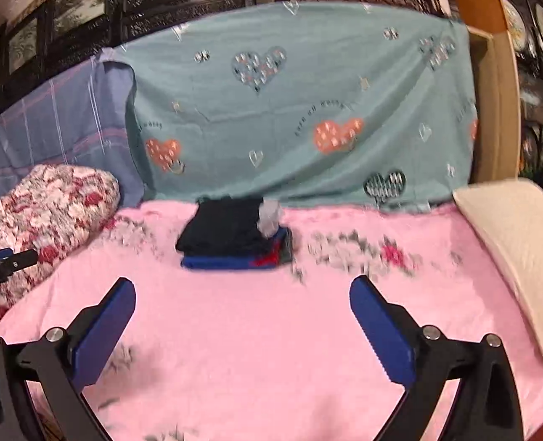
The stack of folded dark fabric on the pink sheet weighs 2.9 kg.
**Question:** Could you figure out which of the spot at (225, 173) and the point near (270, 214) is farther away? Answer in a sentence.
**Answer:** The spot at (225, 173) lies farther out.

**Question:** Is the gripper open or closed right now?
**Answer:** The gripper is open, with its two fingers spread apart.

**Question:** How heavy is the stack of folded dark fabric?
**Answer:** The stack of folded dark fabric weighs 2.9 kg.

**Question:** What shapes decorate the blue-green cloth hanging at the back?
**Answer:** Hearts

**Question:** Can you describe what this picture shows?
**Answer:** A gripper's two fingers reach over a bed with a pink floral sheet, where a small stack of dark folded fabric sits in front of a blue-green cloth decorated with hearts.

